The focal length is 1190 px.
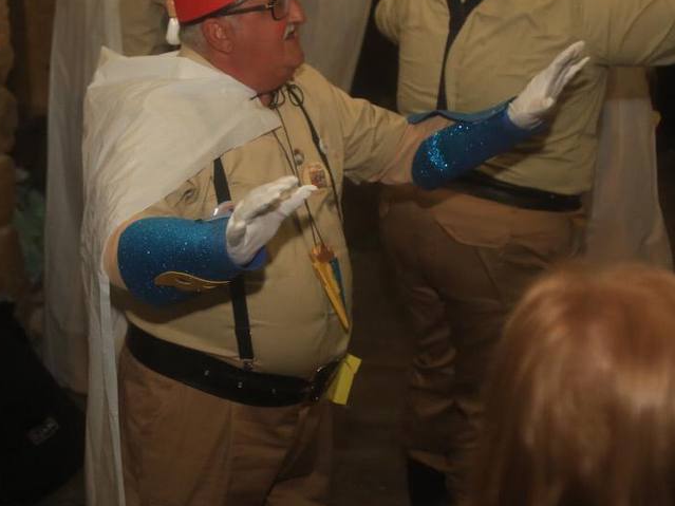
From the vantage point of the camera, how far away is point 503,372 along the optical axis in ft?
4.52

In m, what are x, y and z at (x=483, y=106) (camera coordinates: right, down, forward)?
(0.39, -0.40, 3.25)

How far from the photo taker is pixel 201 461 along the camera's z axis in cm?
253

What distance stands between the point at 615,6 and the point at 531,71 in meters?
0.26

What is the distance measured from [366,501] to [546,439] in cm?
260

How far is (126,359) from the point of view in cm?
262

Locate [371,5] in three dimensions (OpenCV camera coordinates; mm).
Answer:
(172, -1267, 6076)

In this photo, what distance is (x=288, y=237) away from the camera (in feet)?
8.25

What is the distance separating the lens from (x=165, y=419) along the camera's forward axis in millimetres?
2525

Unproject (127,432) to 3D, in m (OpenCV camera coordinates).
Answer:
(-0.46, 0.40, 2.61)

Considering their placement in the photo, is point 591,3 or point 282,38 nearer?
point 282,38

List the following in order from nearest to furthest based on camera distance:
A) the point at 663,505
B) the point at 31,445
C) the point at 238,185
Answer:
the point at 663,505, the point at 238,185, the point at 31,445

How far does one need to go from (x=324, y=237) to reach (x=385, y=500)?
151 centimetres

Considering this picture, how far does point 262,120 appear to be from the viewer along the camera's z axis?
2514 mm

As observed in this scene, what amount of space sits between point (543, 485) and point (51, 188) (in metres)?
3.41

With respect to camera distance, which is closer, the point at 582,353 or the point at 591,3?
the point at 582,353

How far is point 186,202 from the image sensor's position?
240 centimetres

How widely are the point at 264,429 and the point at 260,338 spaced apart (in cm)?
22

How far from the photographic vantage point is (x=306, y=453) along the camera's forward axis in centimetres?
279

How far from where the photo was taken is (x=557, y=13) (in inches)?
122

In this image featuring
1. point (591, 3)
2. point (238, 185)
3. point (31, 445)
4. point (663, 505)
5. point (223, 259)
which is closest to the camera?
point (663, 505)

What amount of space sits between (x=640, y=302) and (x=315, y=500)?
1.67 m

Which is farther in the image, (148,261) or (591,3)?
(591,3)
